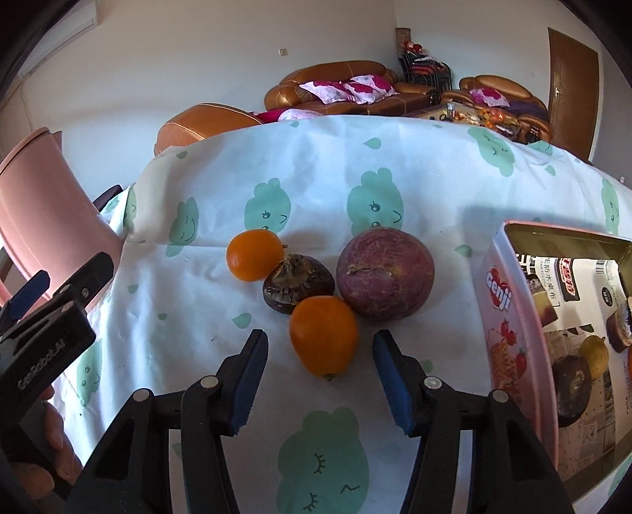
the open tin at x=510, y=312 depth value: 9 cm.
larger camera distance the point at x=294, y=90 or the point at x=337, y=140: The point at x=294, y=90.
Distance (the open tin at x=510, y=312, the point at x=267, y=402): 13 cm.
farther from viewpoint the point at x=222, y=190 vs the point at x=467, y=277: The point at x=222, y=190.
